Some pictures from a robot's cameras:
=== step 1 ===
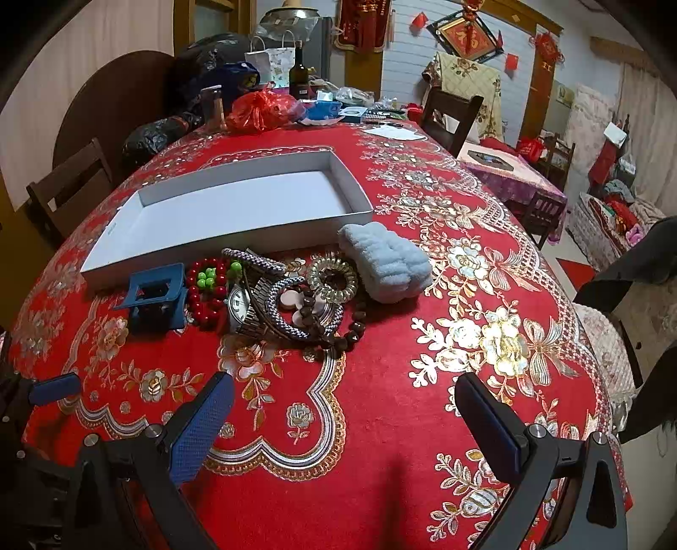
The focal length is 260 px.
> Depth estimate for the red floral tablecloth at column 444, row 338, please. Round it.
About 19 centimetres.
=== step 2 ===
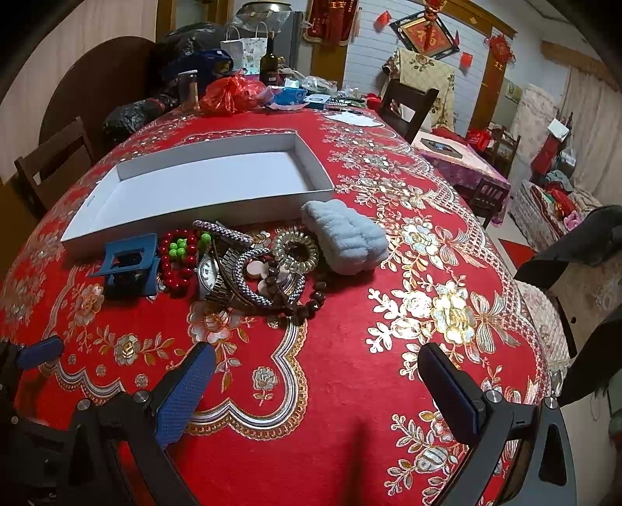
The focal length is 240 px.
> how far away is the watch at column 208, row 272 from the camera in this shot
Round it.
About 17 centimetres.
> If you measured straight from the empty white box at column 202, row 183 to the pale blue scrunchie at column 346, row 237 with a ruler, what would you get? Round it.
About 23 centimetres.
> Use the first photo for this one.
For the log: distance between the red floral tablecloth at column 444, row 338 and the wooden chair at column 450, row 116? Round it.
About 84 centimetres.
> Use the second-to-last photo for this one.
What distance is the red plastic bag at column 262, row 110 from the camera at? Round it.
About 58 centimetres.
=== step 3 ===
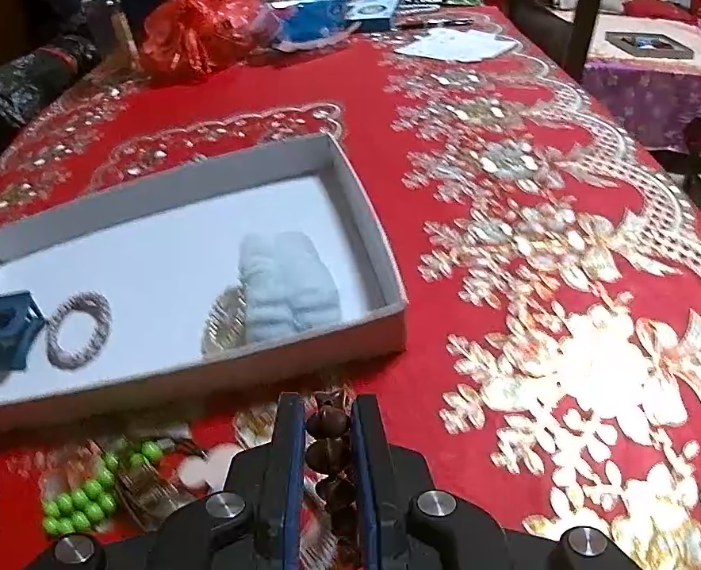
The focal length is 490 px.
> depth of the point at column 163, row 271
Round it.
About 33 centimetres.
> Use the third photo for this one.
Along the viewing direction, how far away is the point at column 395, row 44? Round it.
About 67 centimetres.
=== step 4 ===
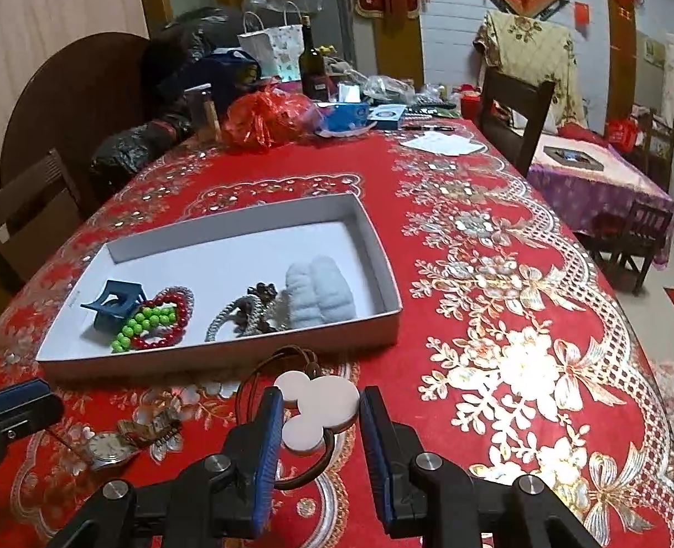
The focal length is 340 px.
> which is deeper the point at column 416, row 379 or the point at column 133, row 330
The point at column 133, row 330.
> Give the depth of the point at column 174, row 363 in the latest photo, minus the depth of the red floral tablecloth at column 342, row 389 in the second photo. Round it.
9 centimetres.
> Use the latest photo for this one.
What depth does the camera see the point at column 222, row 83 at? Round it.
About 81 centimetres.
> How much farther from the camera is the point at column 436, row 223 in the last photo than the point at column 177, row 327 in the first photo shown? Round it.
21 centimetres.
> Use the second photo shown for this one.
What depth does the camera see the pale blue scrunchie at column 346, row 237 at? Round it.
About 18 centimetres.
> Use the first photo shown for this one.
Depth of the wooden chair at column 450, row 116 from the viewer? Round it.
About 65 centimetres.
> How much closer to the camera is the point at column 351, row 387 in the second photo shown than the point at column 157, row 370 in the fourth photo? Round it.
10 centimetres.
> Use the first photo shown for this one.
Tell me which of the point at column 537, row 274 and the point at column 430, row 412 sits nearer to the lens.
The point at column 430, row 412.
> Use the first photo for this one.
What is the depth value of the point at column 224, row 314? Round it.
About 20 centimetres.
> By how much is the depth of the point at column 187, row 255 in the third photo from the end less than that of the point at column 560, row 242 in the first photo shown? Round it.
154 centimetres.
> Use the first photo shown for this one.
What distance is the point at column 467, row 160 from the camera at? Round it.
About 146 centimetres.
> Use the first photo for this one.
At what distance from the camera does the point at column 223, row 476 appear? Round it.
About 12 centimetres.
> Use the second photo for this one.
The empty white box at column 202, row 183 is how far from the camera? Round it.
About 29 centimetres.
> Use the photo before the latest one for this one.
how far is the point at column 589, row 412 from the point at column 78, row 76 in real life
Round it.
About 122 centimetres.
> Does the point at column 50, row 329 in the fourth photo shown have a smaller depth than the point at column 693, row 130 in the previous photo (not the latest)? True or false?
True.
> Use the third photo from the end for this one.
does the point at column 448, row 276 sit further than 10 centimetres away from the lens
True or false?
True.
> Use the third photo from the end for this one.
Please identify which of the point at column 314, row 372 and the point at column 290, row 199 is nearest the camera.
The point at column 314, row 372.
